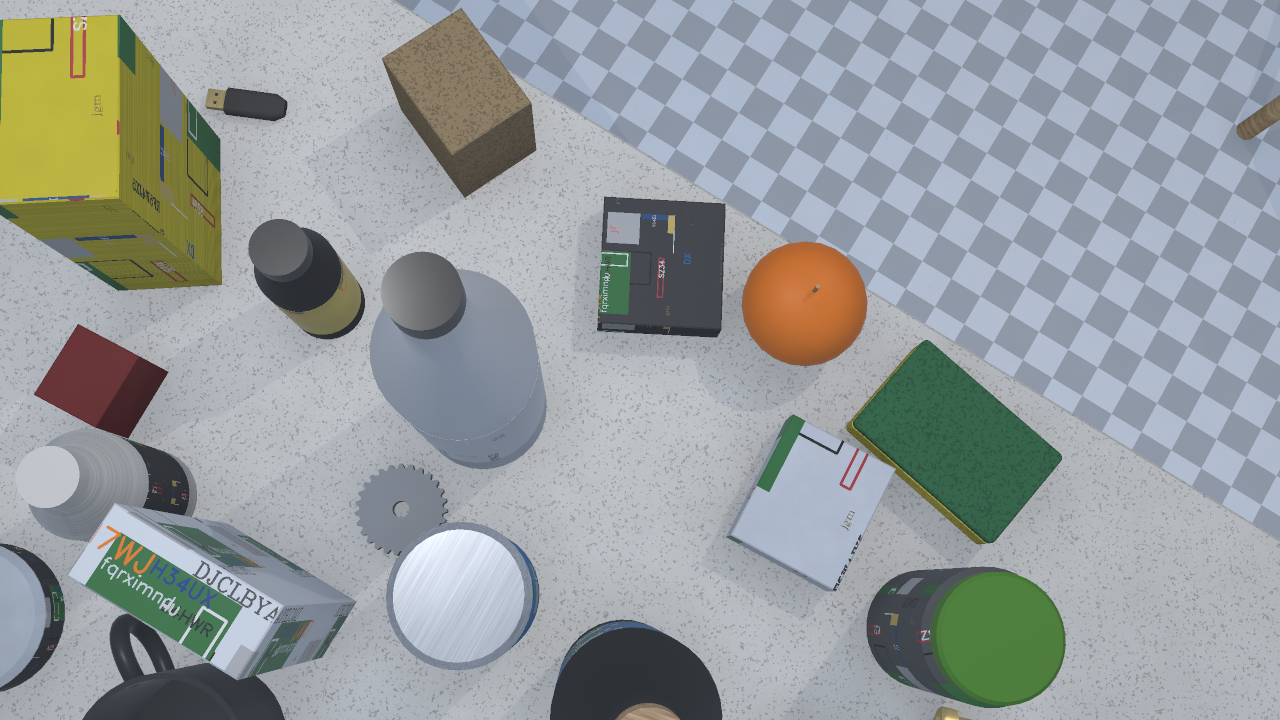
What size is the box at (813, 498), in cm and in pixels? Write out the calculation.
True size ≈ 8.2 cm
Opposite edges: (779, 565), (843, 441)
Size in the image = sqrt((843 - 779)^2 + (565 - 441)^2) = 140 px
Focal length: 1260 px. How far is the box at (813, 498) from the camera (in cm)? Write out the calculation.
Depth = focal length * true size / size in the image = 1260 * 8.2 / 140 = 73.8 cm
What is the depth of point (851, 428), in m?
0.754
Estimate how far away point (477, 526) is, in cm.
64.2
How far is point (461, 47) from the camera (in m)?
0.716
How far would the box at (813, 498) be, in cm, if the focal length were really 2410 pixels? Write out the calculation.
Depth = focal length * true size / size in the image = 2410 * 8.2 / 140 = 141.2 cm
